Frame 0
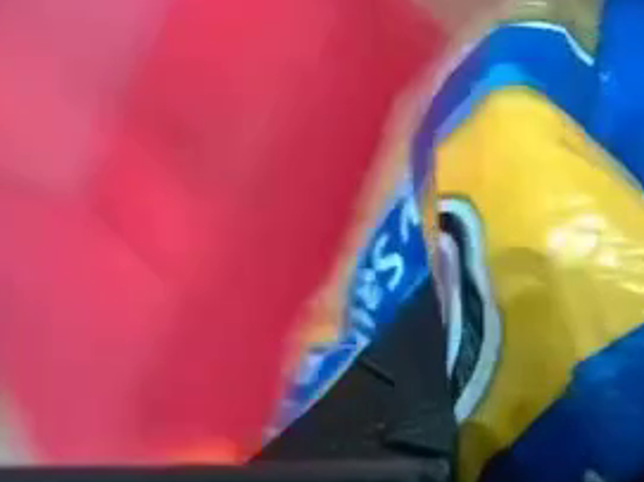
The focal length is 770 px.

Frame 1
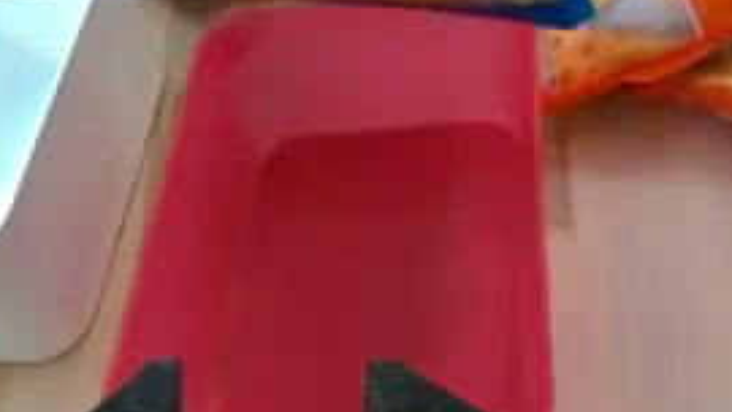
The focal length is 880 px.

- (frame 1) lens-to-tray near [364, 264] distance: 0.342 m
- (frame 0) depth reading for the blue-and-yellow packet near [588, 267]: 0.070 m
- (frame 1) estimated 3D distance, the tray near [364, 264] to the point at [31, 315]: 0.129 m
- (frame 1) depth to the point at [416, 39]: 0.345 m
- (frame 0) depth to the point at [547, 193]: 0.075 m
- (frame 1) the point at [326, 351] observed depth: 0.322 m
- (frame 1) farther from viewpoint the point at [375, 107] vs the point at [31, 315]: the point at [375, 107]
